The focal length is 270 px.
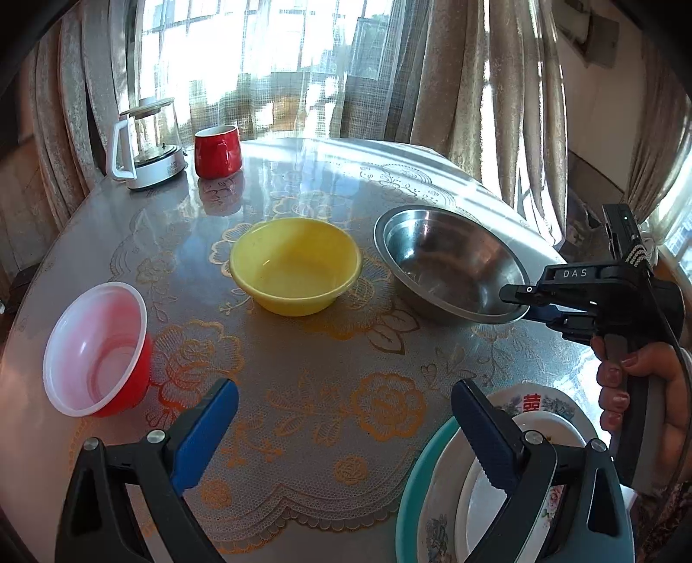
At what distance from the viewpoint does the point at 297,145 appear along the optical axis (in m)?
0.550

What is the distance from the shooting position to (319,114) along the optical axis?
2.527 feet

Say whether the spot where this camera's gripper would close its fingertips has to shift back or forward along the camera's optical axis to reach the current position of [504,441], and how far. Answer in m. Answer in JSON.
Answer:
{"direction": "back", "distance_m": 0.065}

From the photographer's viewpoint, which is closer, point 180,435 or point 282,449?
point 180,435

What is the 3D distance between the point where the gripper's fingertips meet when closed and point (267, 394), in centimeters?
8.1

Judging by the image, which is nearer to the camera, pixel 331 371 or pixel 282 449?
pixel 282 449

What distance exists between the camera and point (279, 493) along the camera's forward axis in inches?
5.29

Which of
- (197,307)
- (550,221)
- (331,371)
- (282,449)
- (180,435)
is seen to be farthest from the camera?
(550,221)

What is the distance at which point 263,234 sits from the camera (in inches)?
9.54

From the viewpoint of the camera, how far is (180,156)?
38.3 cm

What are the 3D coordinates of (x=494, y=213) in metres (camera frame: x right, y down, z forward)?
(0.305, -0.178, 0.454)

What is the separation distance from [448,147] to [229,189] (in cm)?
83.9

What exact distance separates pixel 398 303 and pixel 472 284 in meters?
0.097

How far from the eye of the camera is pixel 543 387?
161 millimetres

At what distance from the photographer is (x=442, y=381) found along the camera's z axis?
205 millimetres

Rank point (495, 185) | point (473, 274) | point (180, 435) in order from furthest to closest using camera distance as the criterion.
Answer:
point (495, 185), point (473, 274), point (180, 435)

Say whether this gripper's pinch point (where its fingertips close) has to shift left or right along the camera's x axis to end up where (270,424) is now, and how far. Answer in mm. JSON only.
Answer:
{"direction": "left", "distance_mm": 50}

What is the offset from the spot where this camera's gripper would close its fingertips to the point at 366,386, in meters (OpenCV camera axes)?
(0.018, 0.030, 0.064)

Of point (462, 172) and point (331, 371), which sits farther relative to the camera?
point (462, 172)

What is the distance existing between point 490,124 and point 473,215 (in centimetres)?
54.9

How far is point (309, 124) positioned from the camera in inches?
30.66

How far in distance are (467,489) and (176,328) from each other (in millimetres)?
253

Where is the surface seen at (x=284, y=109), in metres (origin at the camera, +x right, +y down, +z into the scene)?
(-0.202, -0.657, 0.717)

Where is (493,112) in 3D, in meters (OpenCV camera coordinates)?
(0.507, -0.638, 0.617)

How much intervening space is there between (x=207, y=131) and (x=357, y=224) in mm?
336

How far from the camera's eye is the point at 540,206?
3.110ft
